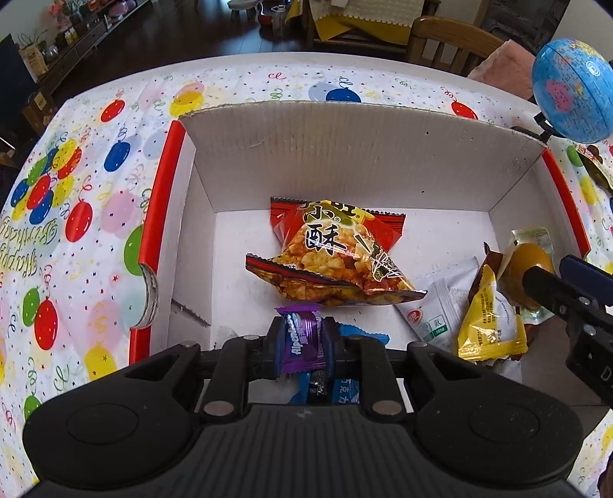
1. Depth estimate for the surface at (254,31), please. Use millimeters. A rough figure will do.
Approx. 1735mm.
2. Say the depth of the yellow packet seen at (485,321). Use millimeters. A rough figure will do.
Approx. 140mm.
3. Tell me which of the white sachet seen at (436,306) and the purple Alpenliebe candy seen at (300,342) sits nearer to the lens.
The purple Alpenliebe candy.
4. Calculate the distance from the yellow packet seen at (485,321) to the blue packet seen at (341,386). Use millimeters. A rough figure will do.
Approx. 93mm.
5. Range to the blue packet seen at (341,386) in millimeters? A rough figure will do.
Approx. 150mm.
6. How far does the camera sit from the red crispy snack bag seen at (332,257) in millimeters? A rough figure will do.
Approx. 153mm.
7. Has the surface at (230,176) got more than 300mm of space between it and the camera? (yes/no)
No.
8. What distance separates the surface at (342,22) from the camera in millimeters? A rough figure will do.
Approx. 1285mm.
